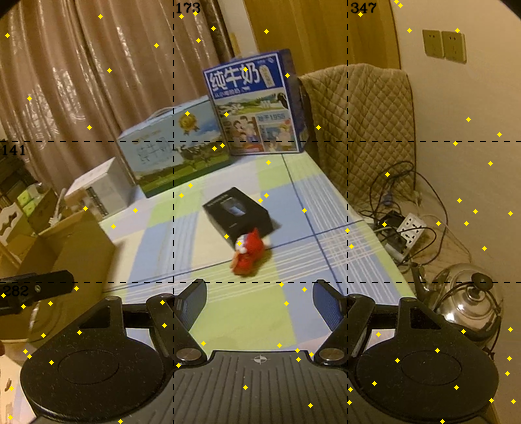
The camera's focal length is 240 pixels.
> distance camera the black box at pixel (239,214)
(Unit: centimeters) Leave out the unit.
42.0
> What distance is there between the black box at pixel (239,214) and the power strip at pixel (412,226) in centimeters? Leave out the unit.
54.9
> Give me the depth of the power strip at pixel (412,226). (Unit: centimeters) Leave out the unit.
64.2
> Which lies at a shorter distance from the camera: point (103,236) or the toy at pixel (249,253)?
toy at pixel (249,253)
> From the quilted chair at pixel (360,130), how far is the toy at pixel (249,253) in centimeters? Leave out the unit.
58.8
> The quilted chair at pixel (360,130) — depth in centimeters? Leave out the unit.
69.5
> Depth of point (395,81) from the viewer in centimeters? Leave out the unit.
61.2
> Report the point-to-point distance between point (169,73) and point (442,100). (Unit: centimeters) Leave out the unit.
142.5
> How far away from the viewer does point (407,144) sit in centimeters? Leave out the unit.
73.8
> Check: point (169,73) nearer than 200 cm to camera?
yes
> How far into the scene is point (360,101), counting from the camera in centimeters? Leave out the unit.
64.6
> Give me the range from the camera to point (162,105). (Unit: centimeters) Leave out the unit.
133.2
